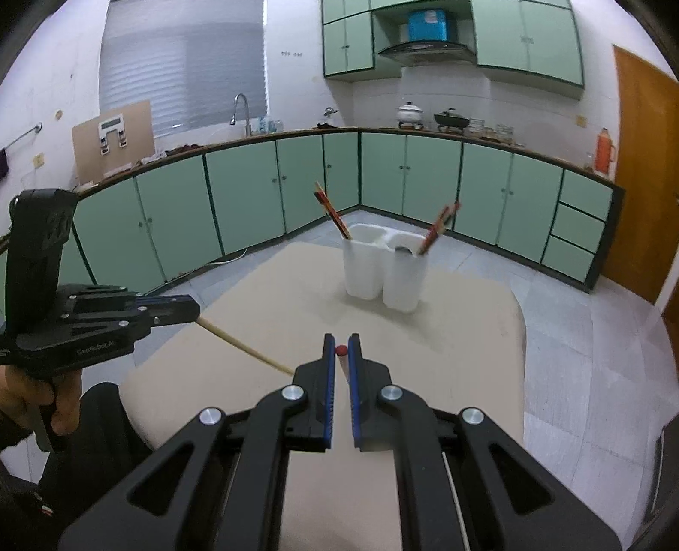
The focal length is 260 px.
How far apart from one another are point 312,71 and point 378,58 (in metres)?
0.689

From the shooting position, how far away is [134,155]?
1.082 metres

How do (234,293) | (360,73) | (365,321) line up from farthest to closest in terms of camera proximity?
(360,73)
(234,293)
(365,321)

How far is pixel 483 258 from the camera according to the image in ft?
5.306

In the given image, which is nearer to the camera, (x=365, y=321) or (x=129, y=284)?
(x=365, y=321)

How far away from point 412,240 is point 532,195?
57.78 inches

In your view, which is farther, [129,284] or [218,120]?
[218,120]

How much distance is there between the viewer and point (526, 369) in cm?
84.3

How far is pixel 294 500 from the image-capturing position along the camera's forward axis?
0.658 feet

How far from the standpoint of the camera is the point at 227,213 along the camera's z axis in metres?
1.517

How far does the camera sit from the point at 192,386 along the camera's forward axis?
32.4 centimetres

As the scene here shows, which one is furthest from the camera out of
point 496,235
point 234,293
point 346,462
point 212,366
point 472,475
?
point 496,235

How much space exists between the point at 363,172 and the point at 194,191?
146.0 cm

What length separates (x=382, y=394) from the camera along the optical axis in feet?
0.257

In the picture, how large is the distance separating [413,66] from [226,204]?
2108 millimetres

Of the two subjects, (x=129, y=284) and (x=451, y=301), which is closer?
(x=451, y=301)

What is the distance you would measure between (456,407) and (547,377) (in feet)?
2.970

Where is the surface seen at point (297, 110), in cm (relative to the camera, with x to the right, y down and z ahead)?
(-39.5, -154.5, 209.8)

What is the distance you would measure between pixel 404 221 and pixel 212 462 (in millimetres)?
2245

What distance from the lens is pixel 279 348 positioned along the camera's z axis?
39.6 cm

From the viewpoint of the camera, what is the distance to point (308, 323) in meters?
0.442

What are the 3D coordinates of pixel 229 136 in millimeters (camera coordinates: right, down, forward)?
(-889, -1127, 1774)

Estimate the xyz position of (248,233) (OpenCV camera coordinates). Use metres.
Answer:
(-0.609, -0.281, 1.680)
